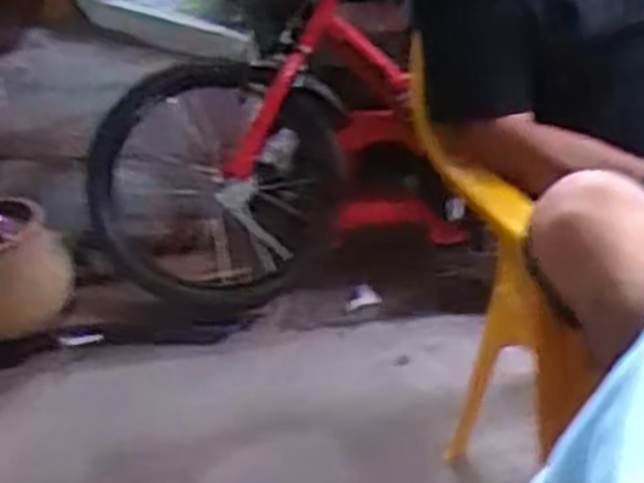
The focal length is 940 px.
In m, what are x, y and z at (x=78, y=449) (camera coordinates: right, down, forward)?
(-0.403, 0.354, 1.695)

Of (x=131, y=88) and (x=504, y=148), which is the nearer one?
(x=504, y=148)

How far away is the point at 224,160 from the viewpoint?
1.797 metres

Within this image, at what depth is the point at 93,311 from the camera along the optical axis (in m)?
1.790

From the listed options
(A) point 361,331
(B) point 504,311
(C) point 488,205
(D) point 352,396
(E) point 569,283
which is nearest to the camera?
(E) point 569,283

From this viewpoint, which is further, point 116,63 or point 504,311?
point 116,63

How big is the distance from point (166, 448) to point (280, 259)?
0.405 m

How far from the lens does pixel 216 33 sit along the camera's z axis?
1.730 m

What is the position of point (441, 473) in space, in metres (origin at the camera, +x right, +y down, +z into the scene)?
(0.189, 0.370, 1.484)

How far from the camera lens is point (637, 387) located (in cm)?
48.9

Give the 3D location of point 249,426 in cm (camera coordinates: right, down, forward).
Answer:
(-12.0, 32.0, 167.3)

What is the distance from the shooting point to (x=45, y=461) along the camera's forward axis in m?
1.687

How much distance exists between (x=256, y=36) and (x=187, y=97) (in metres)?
0.164

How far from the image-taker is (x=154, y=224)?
1.822 metres

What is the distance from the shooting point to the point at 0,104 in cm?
180.1

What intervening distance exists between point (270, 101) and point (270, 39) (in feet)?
0.382

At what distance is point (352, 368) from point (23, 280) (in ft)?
1.868

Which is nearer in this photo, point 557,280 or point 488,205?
point 557,280

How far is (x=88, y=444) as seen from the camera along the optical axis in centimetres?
170.0

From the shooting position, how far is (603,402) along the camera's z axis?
0.512 metres

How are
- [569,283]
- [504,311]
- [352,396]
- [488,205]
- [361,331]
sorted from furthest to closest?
[361,331] → [352,396] → [504,311] → [488,205] → [569,283]

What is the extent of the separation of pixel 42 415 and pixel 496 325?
0.845 m

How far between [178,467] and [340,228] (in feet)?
1.742
